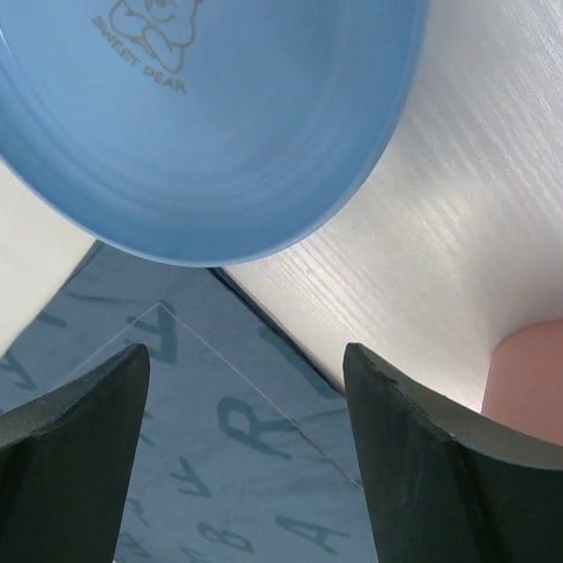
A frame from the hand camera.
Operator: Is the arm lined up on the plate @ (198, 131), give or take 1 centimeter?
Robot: nope
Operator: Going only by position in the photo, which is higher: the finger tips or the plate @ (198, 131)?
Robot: the plate @ (198, 131)
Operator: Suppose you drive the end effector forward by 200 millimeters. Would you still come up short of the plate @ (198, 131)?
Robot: nope
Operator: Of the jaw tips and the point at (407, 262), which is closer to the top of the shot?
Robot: the point at (407, 262)
